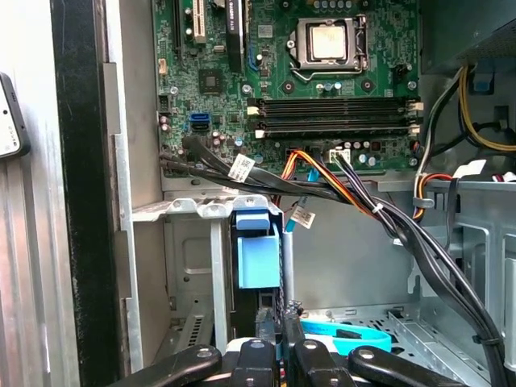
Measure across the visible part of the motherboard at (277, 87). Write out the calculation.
Real size ≈ 24.3 cm
Opposite edges: (157, 87), (418, 87)
Size in pixels = 418 - 157 = 261 px
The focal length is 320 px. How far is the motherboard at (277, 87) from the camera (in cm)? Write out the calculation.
Distance = focal length × real size / size in pixels = 320 × 24.3 / 261 = 29.8 cm
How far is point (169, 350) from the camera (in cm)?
25.1
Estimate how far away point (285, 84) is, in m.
0.29
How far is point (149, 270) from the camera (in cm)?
25.3
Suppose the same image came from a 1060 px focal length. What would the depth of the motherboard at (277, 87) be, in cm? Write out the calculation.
Distance = focal length × real size / size in pixels = 1060 × 24.3 / 261 = 98.7 cm
